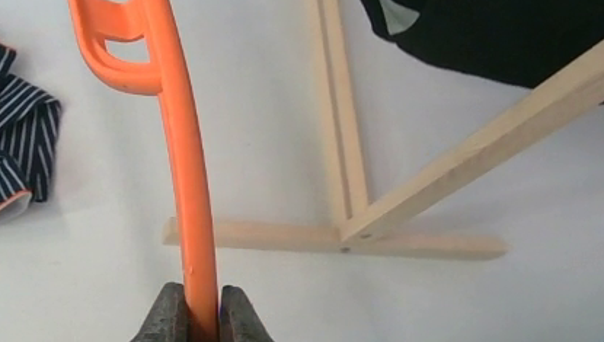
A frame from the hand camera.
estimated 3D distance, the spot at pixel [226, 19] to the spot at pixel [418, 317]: 11.0 in
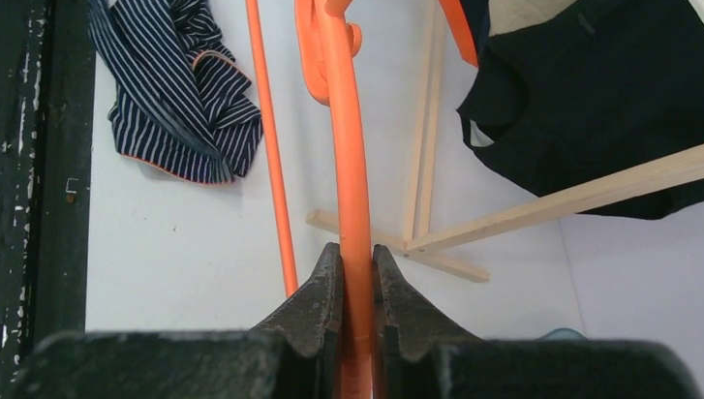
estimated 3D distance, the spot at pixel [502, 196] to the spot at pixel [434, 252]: 7.6 in
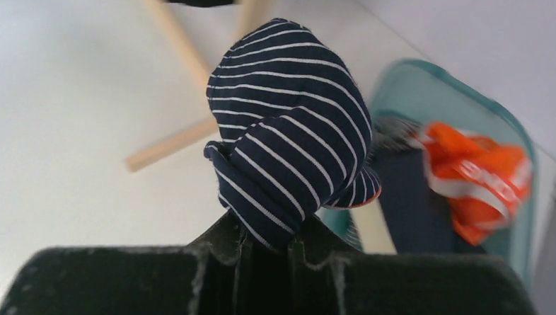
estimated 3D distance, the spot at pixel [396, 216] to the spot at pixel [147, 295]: 15.2 in
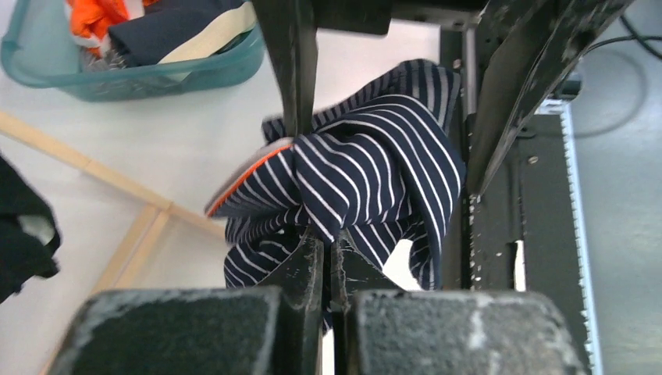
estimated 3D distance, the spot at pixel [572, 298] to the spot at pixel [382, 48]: 15.7 in
